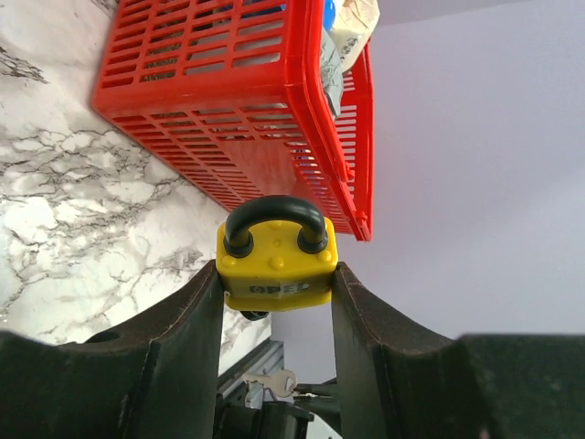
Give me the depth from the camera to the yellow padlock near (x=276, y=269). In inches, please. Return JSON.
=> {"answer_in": 4.9}
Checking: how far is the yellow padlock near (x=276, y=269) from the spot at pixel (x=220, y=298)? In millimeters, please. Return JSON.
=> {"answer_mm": 23}
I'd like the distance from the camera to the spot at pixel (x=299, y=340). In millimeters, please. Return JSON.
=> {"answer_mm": 866}
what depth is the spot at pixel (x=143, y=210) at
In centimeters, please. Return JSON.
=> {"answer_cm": 42.7}
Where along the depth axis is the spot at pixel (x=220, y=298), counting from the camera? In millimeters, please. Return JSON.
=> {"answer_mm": 128}
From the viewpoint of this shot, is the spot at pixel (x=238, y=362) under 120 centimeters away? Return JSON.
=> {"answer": true}
